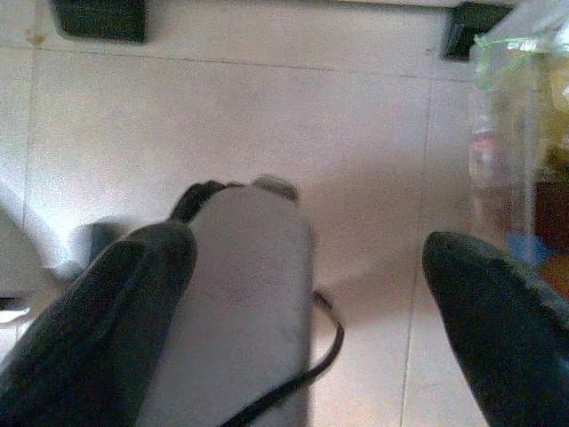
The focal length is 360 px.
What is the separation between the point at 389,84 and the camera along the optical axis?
556 millimetres

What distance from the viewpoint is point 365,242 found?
569mm

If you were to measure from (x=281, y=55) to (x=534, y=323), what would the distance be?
54.8cm

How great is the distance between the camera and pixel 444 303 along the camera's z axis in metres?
0.089

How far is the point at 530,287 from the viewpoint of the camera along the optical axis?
66 millimetres

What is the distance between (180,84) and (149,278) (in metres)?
0.533

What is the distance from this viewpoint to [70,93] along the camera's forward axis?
1.791 feet

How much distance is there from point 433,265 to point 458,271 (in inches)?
0.47

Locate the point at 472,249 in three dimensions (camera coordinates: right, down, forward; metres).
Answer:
(0.043, 0.009, 0.083)

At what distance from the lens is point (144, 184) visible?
0.555 metres

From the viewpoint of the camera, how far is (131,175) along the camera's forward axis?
55.4 cm

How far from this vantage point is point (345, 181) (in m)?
0.566

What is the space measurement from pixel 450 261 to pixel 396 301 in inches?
20.51

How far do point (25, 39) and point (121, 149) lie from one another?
21.2 centimetres

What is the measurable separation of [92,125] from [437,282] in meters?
0.584

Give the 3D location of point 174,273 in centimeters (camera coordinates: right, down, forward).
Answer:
(-2.7, 1.6, 8.8)

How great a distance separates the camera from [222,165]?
555 mm

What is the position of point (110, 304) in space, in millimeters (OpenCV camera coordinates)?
(-30, 17, 62)
